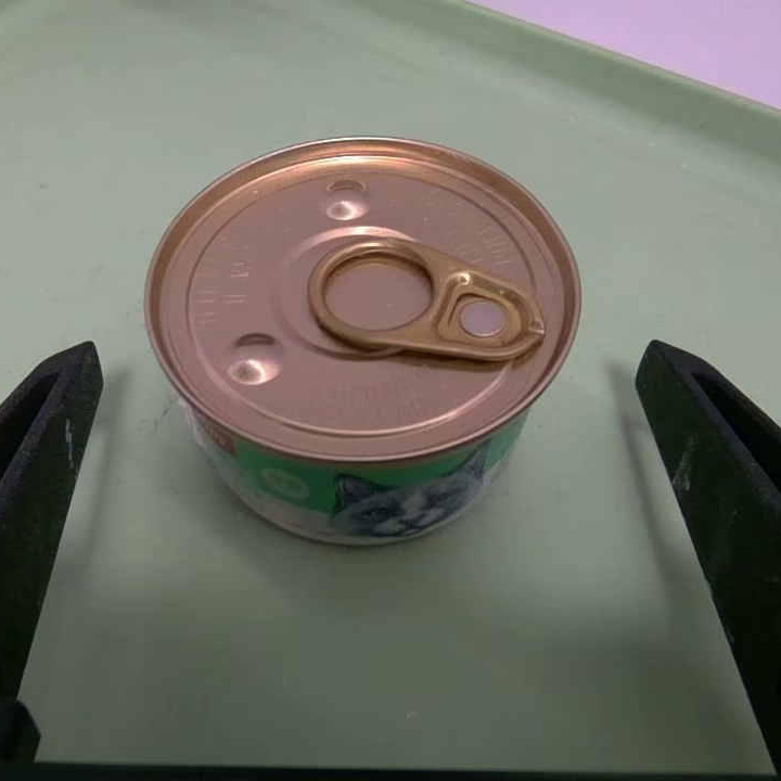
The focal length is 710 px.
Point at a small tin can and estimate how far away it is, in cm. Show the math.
Position in the image: (366, 278)
Opposite edges: (173, 223), (522, 426)
Span in the image = sqrt((522 - 173)**2 + (426 - 223)**2) = 404 px
True span ~ 6.3 cm
Distance from the camera = focal length * true span / span in the image = 710 * 6.3 / 404 = 11.1 cm
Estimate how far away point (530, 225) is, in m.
0.112
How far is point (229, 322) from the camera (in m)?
0.106
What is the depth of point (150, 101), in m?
0.201
